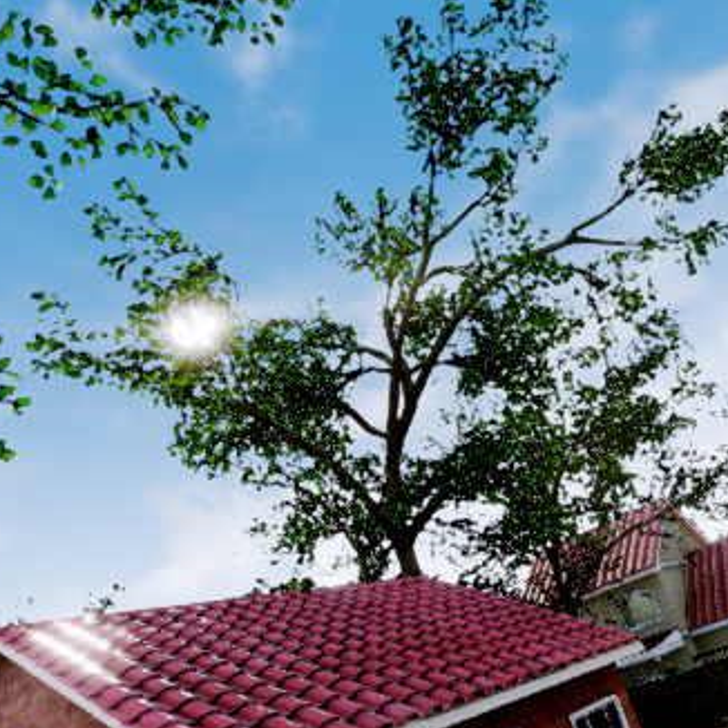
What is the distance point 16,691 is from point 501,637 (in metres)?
8.39

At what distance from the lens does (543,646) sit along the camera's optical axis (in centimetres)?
1355

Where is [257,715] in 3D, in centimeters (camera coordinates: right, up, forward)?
(-127, -455, 958)

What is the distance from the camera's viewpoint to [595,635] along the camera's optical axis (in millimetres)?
14888

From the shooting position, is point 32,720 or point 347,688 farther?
point 32,720

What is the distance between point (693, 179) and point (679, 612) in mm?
19129

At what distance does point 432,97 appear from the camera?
22.2m

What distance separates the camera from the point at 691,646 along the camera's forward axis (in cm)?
2992

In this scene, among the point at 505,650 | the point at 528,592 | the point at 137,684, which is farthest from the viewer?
the point at 528,592

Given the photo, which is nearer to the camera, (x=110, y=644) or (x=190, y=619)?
(x=110, y=644)

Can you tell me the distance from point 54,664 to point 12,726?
204 cm

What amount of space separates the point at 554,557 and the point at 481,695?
1696 cm

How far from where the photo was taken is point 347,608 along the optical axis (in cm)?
1528

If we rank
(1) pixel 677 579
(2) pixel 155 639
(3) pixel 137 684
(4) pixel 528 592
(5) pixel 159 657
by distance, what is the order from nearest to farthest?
(3) pixel 137 684 < (5) pixel 159 657 < (2) pixel 155 639 < (1) pixel 677 579 < (4) pixel 528 592

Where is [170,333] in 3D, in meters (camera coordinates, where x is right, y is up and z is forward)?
(-5.26, 0.85, 21.38)

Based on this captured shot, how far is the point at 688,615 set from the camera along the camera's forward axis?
30822 millimetres

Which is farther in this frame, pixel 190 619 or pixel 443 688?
pixel 190 619

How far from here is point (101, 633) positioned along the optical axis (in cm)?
1267

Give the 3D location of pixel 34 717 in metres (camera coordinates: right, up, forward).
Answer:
(-4.84, -5.38, 11.77)

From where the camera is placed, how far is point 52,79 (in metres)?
12.1

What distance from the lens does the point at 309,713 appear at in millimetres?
9765

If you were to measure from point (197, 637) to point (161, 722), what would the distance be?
138 inches

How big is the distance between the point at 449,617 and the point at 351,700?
5.12m
